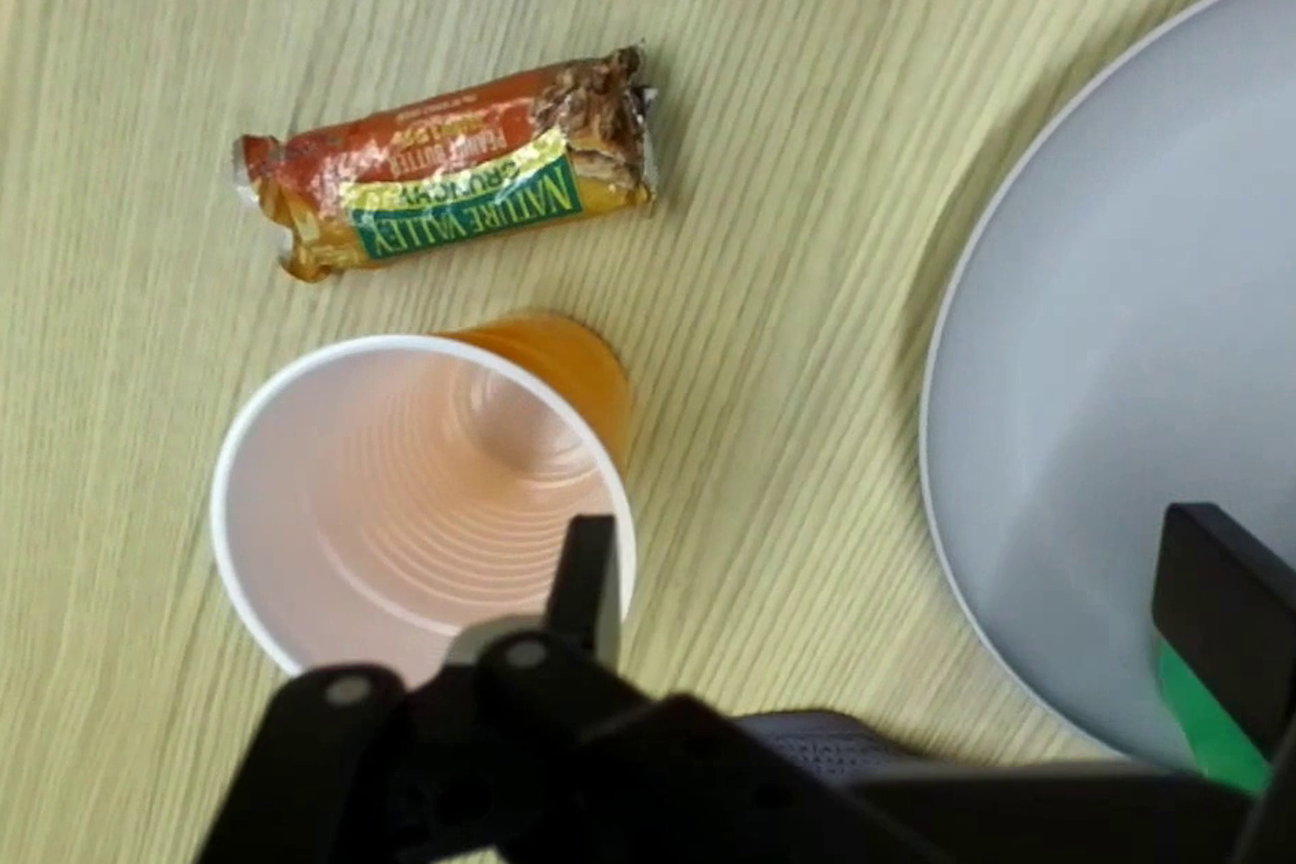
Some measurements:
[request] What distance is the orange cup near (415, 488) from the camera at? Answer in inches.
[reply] 11.7 in
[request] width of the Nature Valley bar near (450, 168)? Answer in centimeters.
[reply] 4.0 cm
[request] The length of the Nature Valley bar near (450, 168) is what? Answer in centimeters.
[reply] 11.7 cm
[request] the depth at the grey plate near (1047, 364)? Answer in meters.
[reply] 0.310 m
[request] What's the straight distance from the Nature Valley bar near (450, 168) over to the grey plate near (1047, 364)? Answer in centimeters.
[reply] 18.7 cm
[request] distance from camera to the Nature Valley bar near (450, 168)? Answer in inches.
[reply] 11.3 in
